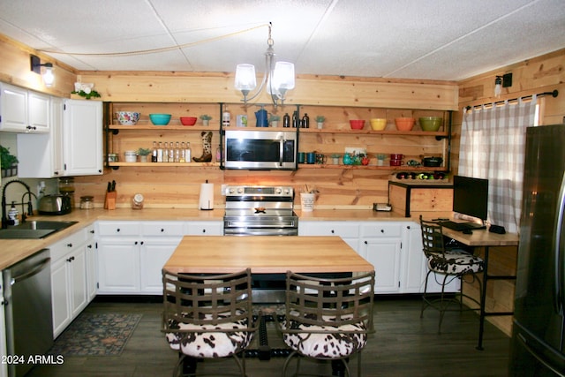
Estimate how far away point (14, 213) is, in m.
3.410
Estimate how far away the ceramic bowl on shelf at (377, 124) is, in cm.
448.8
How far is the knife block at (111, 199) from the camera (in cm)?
436.7
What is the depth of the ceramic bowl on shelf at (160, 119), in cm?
427.3
